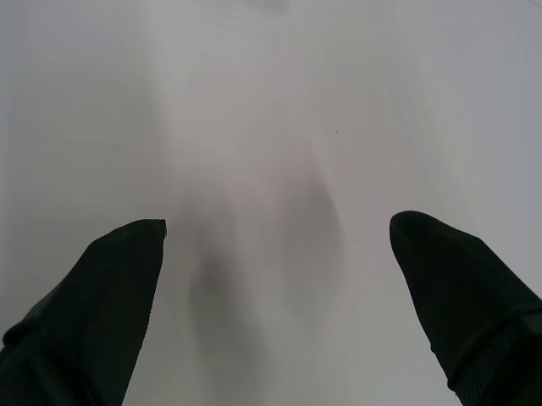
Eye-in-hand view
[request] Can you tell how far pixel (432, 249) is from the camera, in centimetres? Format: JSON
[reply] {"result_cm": 8}
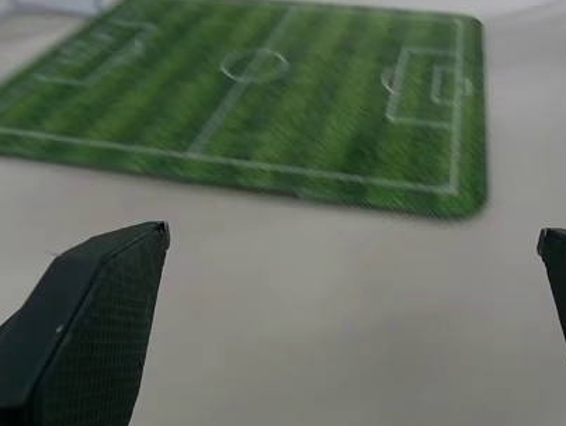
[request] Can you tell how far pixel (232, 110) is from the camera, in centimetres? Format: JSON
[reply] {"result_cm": 25}
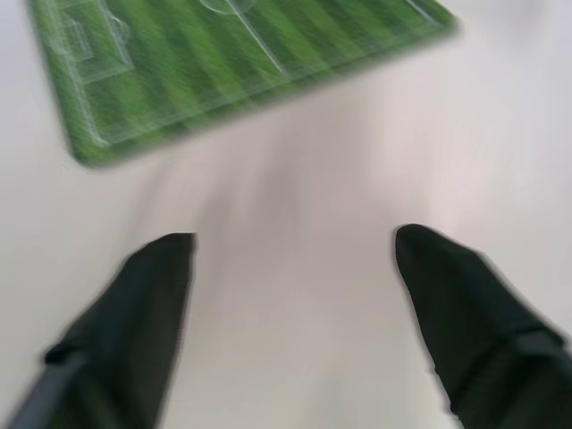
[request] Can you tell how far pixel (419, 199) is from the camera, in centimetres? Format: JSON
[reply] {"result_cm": 15}
